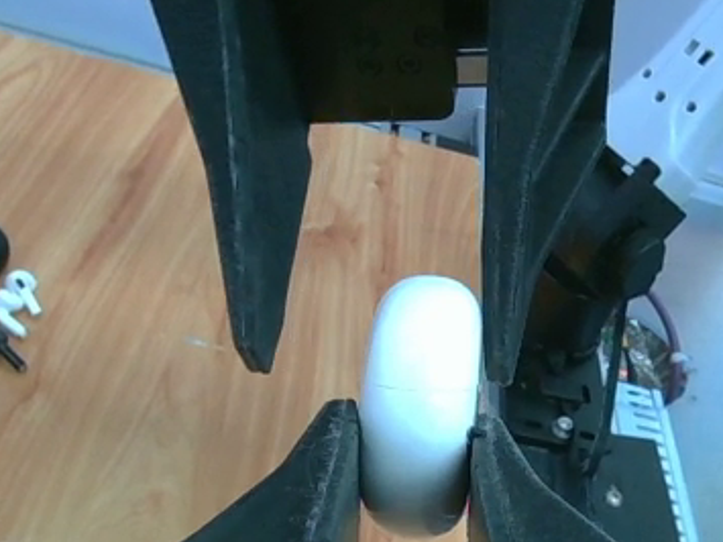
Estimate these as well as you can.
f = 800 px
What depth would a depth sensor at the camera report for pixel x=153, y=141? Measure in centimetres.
Roughly 62.0 centimetres.
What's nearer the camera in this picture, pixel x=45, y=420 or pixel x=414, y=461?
Pixel x=414, y=461.
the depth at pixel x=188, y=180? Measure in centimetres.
Roughly 59.0 centimetres.
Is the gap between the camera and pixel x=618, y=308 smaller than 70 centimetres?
Yes.
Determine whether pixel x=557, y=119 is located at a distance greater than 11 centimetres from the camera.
Yes.
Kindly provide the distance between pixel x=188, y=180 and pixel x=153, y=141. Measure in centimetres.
Roughly 5.4 centimetres.
